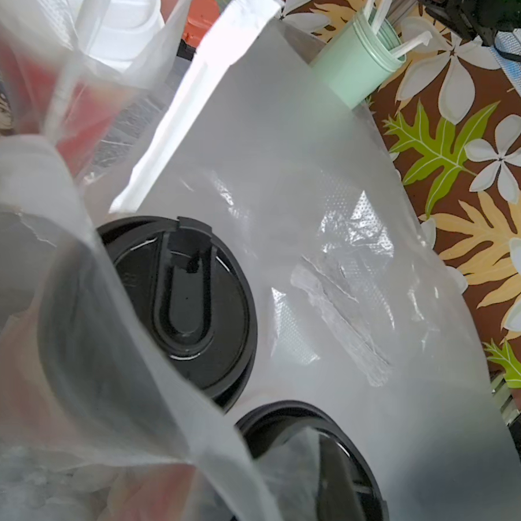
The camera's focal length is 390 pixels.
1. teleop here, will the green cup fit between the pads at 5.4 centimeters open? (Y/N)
N
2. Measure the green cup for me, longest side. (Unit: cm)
14.6 centimeters
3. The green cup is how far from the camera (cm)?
59.7 centimeters
